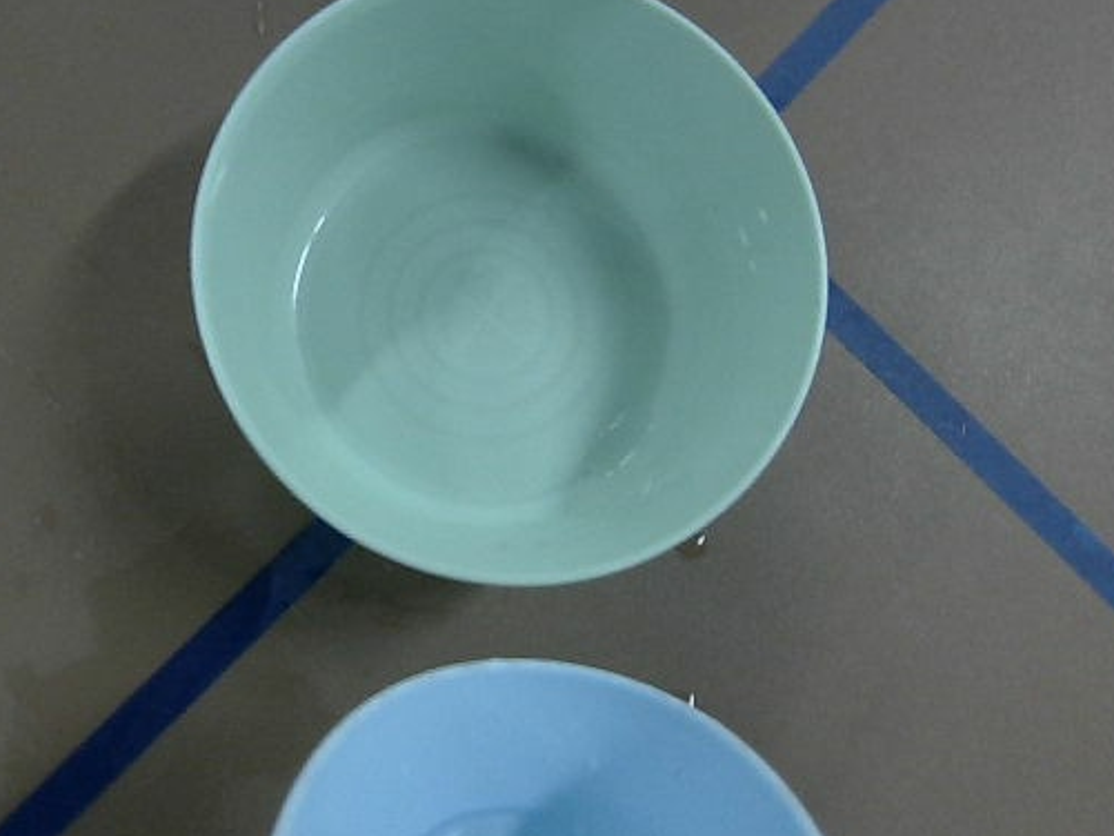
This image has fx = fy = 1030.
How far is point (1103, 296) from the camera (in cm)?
25.0
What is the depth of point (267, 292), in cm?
21.8
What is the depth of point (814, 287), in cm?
20.3
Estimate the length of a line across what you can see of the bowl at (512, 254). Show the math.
True size ≈ 12.2 cm
Edges: (282, 44), (735, 497)
Apparent size = sqrt((735 - 282)^2 + (497 - 44)^2) = 641 px
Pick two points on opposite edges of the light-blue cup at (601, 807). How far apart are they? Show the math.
True size ≈ 7.9 cm
Edges: (283, 807), (801, 807)
Apparent size = 801 - 283 = 518 px
